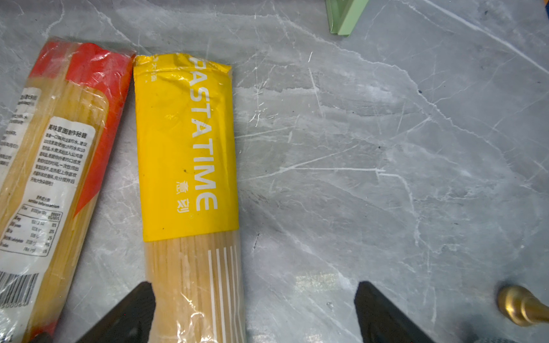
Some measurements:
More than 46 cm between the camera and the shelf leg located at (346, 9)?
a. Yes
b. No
b
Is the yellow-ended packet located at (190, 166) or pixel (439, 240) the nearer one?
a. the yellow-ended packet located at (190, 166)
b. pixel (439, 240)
a
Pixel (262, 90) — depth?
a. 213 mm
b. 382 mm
a
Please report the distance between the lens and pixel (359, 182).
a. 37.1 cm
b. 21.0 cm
b
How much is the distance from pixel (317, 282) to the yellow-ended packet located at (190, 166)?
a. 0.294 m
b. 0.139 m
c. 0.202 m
b
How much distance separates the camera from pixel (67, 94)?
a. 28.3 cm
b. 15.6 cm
b
